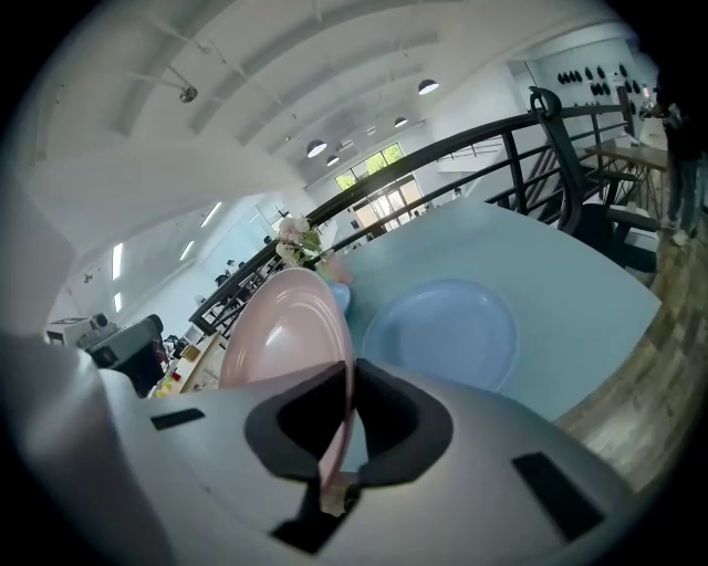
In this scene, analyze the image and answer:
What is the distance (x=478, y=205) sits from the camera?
0.52 meters

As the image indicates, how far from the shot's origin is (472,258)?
35.4 cm

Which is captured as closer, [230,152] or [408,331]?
[408,331]

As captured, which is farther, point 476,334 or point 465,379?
point 476,334

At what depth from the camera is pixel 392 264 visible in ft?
1.76

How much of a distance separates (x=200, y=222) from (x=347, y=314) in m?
6.07

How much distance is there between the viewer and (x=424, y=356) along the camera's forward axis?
253mm

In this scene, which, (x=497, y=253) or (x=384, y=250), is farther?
(x=384, y=250)

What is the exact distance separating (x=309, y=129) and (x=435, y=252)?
20.690ft

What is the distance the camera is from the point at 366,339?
328mm

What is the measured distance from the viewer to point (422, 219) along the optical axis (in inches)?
26.98

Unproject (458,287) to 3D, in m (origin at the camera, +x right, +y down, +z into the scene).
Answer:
(0.205, 0.017, 0.288)

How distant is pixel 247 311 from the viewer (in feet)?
0.66

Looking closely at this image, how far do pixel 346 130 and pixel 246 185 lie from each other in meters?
4.36

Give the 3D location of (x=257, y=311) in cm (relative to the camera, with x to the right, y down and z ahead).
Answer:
(-12.7, 4.3, 20.3)

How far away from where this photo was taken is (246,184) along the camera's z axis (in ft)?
10.03

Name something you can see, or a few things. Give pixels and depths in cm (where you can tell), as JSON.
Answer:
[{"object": "tilted pink plate", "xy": [290, 332]}, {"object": "smaller blue plate", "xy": [443, 332], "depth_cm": 26.5}]

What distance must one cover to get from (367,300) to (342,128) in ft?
23.05
